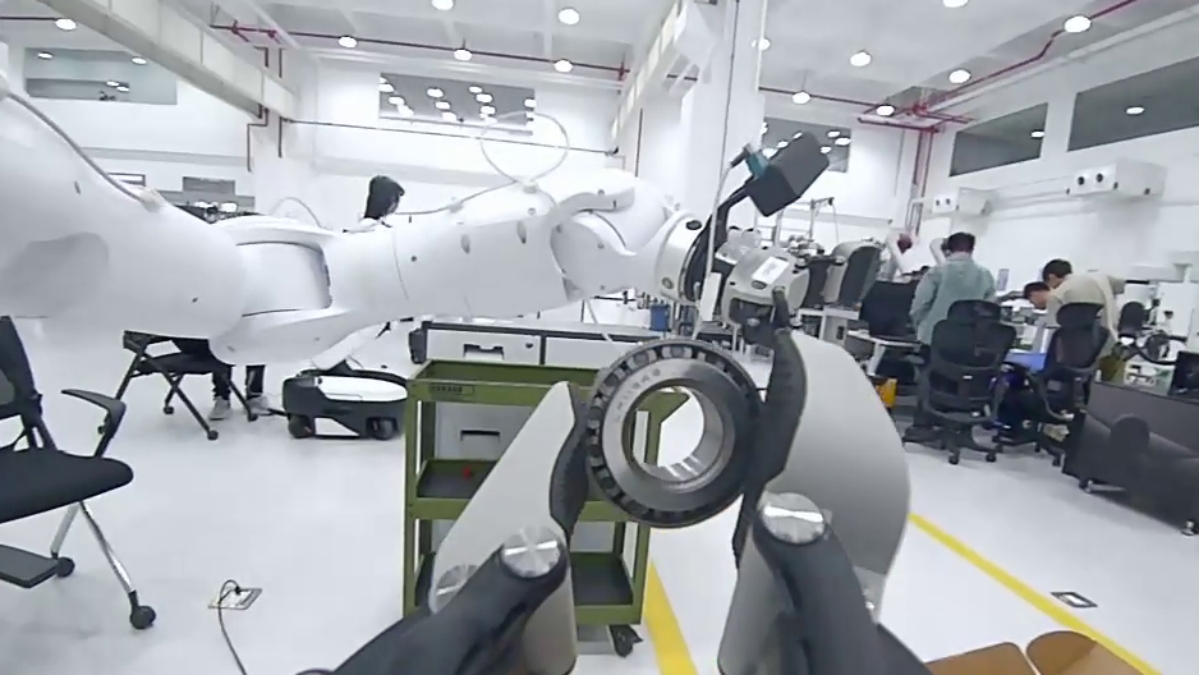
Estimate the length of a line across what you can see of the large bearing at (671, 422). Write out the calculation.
Physical size ≈ 3.7 cm
Edges: (652, 524), (687, 340)
Size in pixels = √((687 − 652)² + (524 − 340)²) = 187 px
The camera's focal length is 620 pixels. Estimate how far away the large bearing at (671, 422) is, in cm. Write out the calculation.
Depth = focal length × physical size ÷ size in pixels = 620 × 3.7 ÷ 187 = 12.3 cm
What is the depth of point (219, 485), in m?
2.550
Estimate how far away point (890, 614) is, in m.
1.967
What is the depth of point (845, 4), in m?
5.215
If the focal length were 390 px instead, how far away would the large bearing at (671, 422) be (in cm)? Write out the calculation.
Depth = focal length × physical size ÷ size in pixels = 390 × 3.7 ÷ 187 = 7.7 cm
